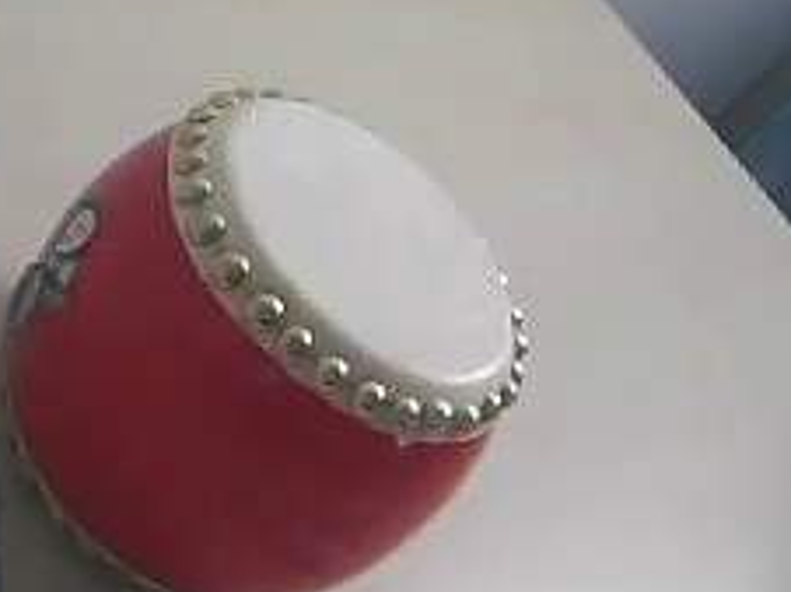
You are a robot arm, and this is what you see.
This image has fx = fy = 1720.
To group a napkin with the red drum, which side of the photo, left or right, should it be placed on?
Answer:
Left.
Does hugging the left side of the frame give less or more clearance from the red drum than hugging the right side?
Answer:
Less.
